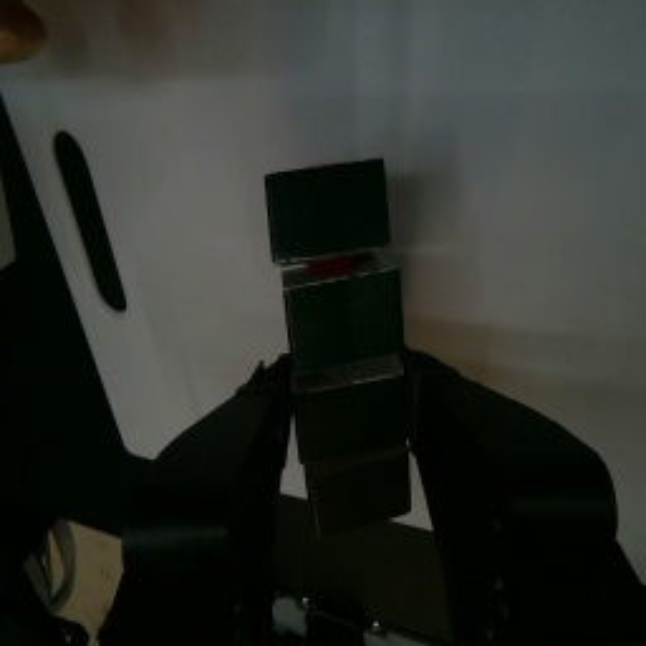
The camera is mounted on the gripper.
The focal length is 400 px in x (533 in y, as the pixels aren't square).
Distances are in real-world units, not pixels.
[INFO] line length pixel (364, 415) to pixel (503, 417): 1.7 inches
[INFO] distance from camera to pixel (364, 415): 4.8 inches
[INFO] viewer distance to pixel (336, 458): 4.9 inches
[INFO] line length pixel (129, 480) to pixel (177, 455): 9.6 inches
